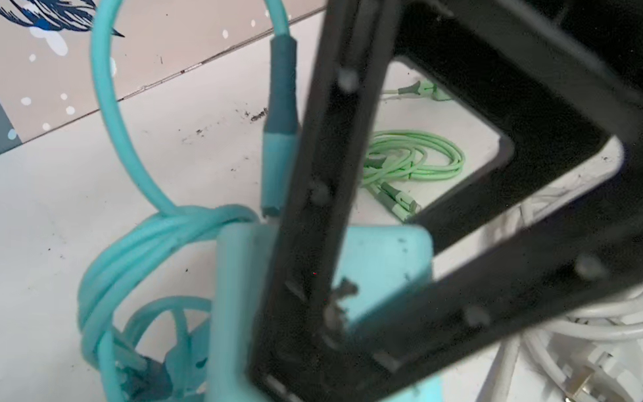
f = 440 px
> The spot at (631, 345) vs the spot at (33, 200): is the first one farther from the camera?
No.
> Which is nearer to us in this shot, the spot at (189, 20) or the spot at (47, 133)?
The spot at (47, 133).
> Range to the spot at (183, 70) (millimetres)?
~570 millimetres.
> Tell me the distance from the camera to the spot at (47, 379). (in millimetres)
~255 millimetres.
